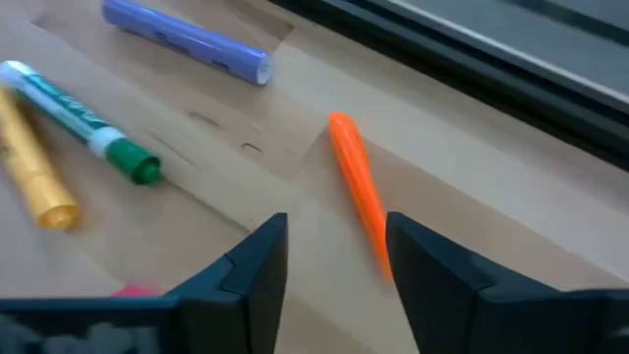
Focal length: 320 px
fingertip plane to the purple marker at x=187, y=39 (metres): 0.106
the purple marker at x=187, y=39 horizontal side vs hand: left
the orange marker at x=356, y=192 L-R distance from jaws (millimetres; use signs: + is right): 12
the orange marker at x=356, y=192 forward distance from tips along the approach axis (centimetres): 5.4
